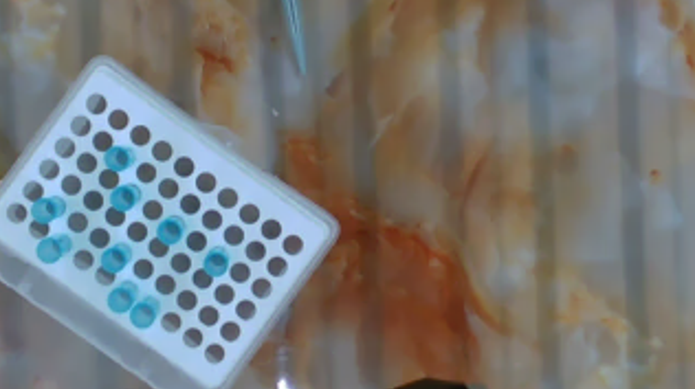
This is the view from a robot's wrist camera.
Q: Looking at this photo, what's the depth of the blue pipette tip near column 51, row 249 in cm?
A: Depth: 37.4 centimetres.
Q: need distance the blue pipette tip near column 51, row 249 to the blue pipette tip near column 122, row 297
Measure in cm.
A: Around 3.2 centimetres, point to point.
